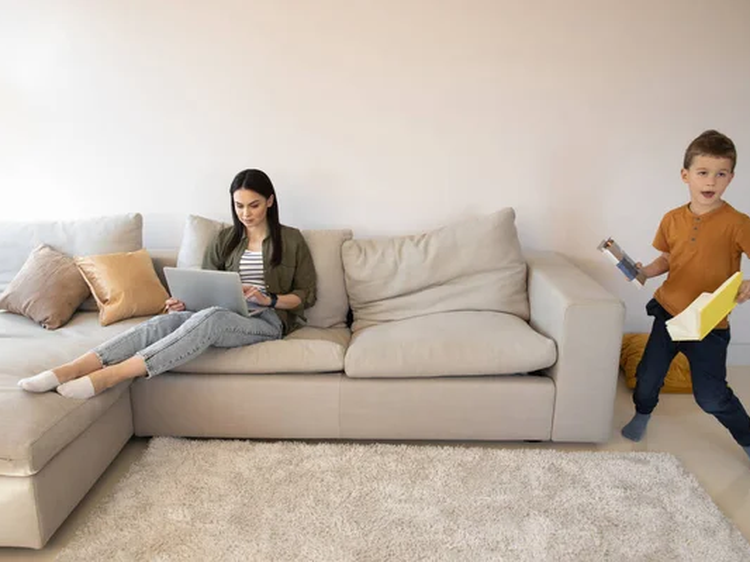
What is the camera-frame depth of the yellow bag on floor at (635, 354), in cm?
325.6
